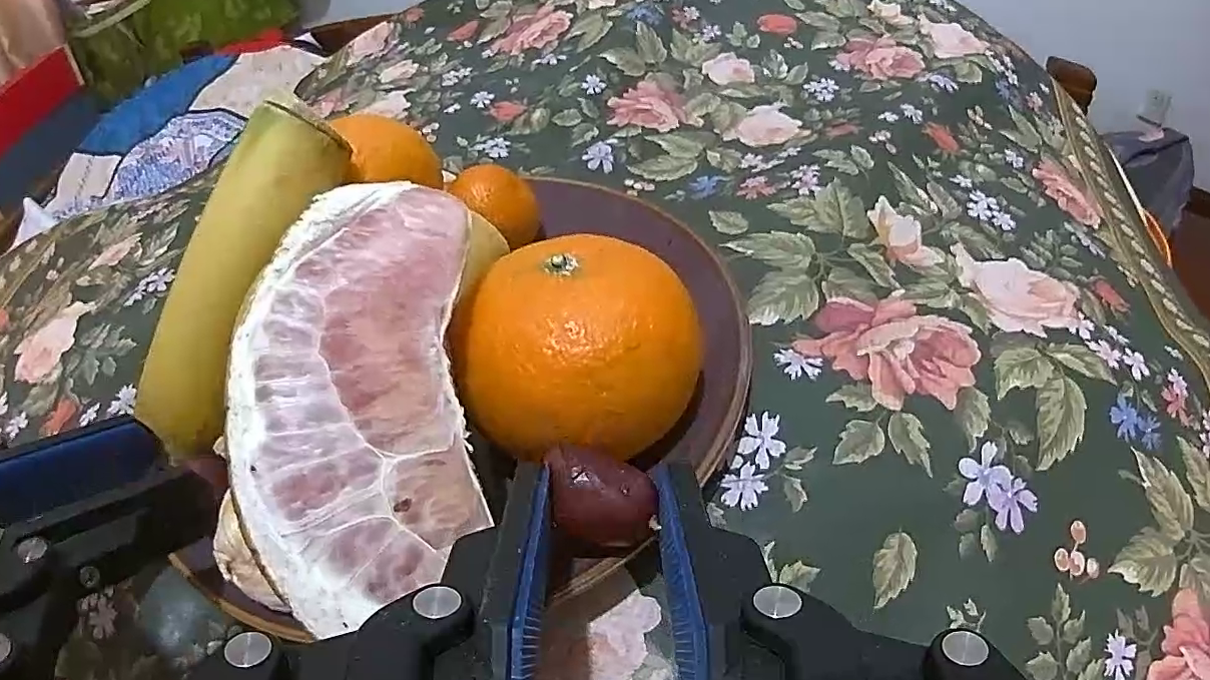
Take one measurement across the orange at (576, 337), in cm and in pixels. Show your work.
True size ≈ 5.0 cm
Opposite edges: (576, 234), (576, 445)
Apparent size = 445 - 234 = 211 px
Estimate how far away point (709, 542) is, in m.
0.092
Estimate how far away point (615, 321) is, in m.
0.132
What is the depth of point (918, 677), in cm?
6.4
